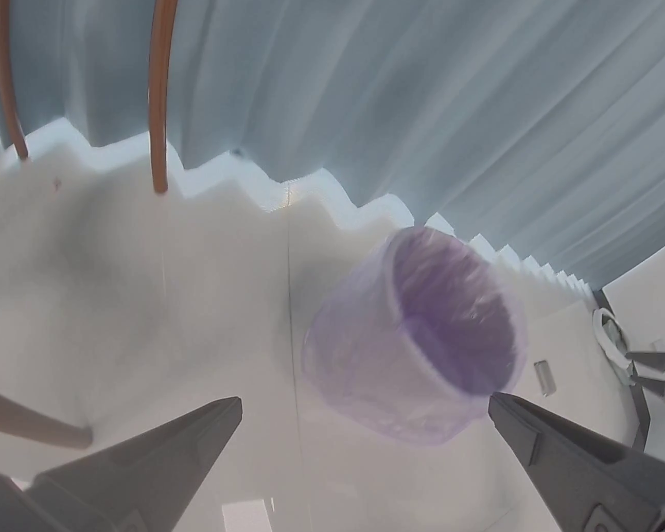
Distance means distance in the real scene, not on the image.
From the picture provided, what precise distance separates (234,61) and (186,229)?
0.972 ft

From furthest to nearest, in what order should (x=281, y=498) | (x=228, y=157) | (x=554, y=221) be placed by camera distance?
(x=554, y=221) > (x=228, y=157) > (x=281, y=498)

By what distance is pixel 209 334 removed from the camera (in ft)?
1.30

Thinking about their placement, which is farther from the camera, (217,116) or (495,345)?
(217,116)

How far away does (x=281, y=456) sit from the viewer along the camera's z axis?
354 mm

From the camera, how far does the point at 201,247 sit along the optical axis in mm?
450

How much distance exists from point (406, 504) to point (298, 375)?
30.7cm

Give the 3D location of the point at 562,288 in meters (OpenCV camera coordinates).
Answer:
(1.177, 0.116, 1.073)

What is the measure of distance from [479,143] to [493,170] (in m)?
0.09

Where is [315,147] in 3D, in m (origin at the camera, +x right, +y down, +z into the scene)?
(-0.039, -0.247, 0.534)

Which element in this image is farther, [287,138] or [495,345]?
[287,138]

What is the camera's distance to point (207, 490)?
0.29m

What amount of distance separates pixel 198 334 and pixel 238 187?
31.8cm

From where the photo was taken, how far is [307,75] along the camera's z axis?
1.260ft

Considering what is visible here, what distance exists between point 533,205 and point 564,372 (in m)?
0.64

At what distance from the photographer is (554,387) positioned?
0.65 m

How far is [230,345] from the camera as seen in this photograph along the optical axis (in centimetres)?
39.4

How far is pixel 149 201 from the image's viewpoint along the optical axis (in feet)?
1.47

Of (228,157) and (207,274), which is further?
(228,157)

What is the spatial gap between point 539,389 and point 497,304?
1.736 ft

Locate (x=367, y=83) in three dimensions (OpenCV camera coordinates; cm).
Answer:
(5.5, -32.3, 41.1)

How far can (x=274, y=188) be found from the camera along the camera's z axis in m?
0.60

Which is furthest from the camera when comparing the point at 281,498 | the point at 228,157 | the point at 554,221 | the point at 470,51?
the point at 554,221
